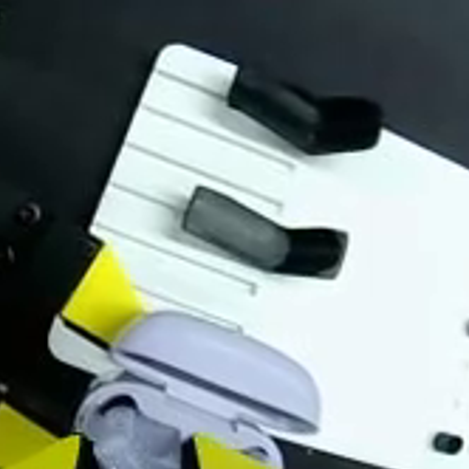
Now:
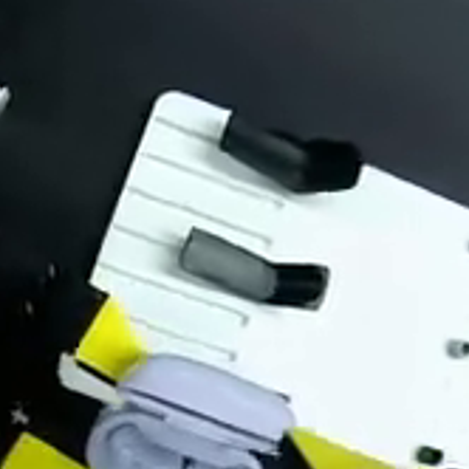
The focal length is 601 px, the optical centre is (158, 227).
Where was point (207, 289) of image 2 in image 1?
[213, 254]
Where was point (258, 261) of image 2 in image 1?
[269, 224]
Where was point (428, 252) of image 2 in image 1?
[448, 222]
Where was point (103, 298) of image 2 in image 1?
[97, 245]
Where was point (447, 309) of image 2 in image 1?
[468, 285]
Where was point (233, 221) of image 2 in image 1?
[240, 182]
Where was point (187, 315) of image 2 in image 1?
[191, 281]
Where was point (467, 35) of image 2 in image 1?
out of view
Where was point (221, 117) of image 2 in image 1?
[228, 72]
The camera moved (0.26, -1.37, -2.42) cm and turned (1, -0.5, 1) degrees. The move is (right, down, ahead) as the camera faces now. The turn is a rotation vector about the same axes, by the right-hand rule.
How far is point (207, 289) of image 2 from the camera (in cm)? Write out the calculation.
Match in image 1: (213, 254)
Lens distortion: small
Without the rotation = (213, 254) rotated by (-1, 0.5, -1) degrees = (219, 264)
Parallax in y = 264 - 289 = -25 px
Pixels from centre = 264 - 227 = 37 px
Depth = (focal length · move down - pixels from centre · move ahead) / parallax = (601 · (-1.37) - 37 · (-2.42)) / (-25) = (-823.37 - (-89.54)) / (-25) = -733.83 / (-25) = 29.4 cm
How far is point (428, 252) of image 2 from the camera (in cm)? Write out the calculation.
Match in image 1: (448, 222)
Lens distortion: too large to triangulate
Depth ≈ 30.1 cm
